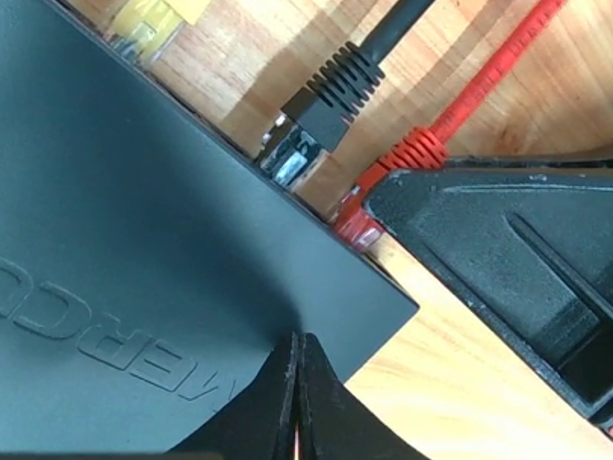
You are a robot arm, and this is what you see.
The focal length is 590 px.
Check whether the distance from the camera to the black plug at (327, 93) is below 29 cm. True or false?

true

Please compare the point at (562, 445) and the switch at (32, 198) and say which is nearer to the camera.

switch at (32, 198)

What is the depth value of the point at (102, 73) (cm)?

11

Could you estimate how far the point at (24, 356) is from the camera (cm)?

12

